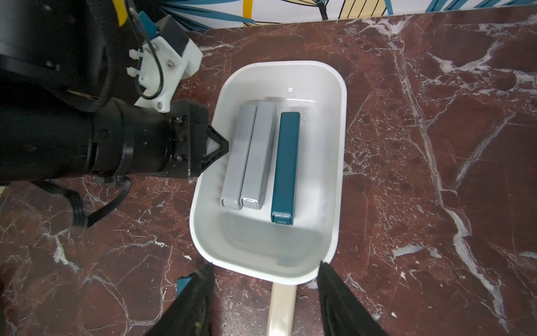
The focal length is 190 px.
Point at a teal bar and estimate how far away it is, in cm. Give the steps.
Pixel: (286, 165)
Edges: (281, 224), (289, 112)
Span in the image = sqrt((289 - 281)^2 + (224 - 112)^2) = 112 px
Actual span: about 14.2 cm
Depth = focal length * actual span / span in the image = 190 * 14.2 / 112 = 24.1 cm
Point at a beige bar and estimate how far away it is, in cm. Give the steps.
Pixel: (281, 308)
Edges: (269, 309), (294, 312)
Span in the image = sqrt((294 - 269)^2 + (312 - 309)^2) = 25 px
Actual span: about 2.7 cm
Depth = focal length * actual span / span in the image = 190 * 2.7 / 25 = 20.5 cm
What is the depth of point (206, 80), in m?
0.363
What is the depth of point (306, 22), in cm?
34.9
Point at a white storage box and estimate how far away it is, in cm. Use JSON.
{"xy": [339, 145], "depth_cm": 20.5}
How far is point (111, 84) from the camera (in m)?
0.113
